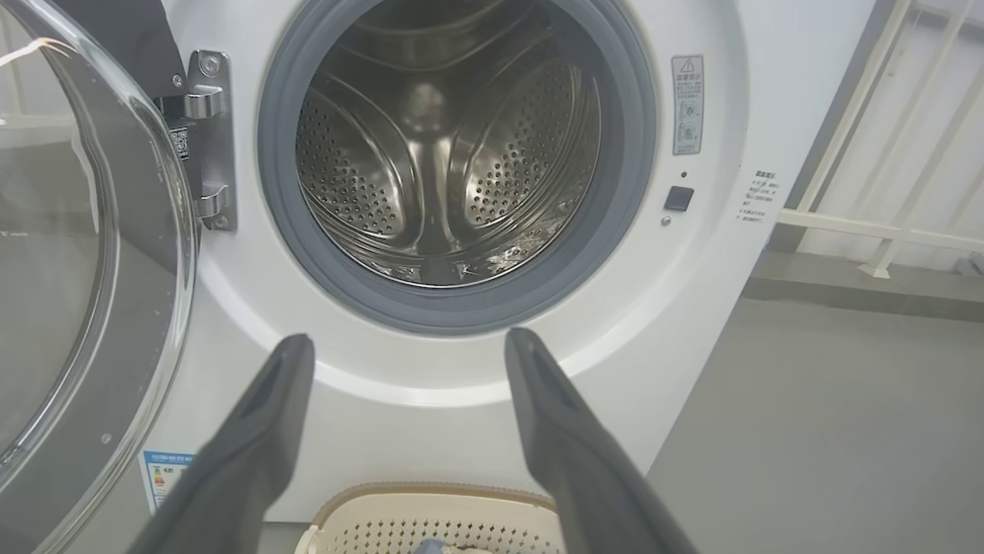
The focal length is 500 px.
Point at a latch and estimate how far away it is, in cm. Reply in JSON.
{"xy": [196, 111], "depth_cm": 33.0}
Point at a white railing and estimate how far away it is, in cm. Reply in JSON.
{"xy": [946, 144], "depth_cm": 106.2}
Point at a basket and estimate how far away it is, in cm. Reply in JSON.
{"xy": [380, 518], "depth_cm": 50.9}
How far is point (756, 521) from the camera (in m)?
0.674
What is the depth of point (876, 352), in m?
1.078
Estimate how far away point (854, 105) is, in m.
1.092
